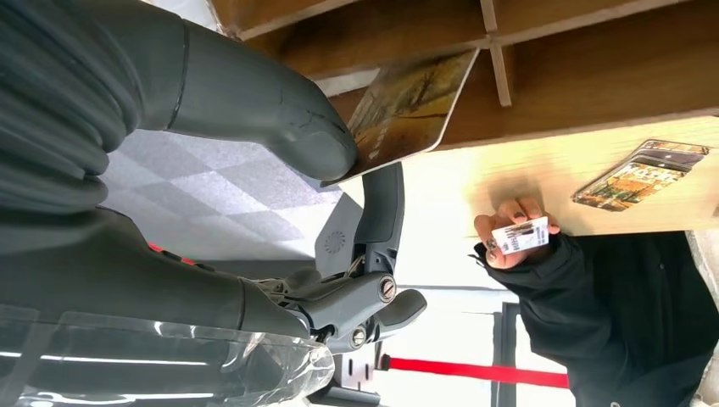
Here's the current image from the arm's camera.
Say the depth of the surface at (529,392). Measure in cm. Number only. 316.4
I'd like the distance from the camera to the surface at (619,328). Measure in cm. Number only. 57.0
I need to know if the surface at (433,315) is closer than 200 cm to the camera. no
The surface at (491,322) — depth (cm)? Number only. 368.8
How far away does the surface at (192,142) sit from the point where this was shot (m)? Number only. 2.032
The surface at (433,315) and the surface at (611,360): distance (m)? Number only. 3.621
